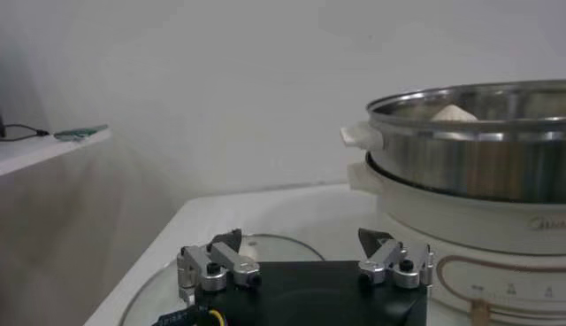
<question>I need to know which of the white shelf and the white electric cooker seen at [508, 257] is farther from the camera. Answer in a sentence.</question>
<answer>Looking at the white shelf and the white electric cooker seen at [508, 257], the one further back is the white shelf.</answer>
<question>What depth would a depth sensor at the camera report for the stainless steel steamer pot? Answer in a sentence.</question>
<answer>Looking through the camera, the stainless steel steamer pot is about 0.234 metres away.</answer>
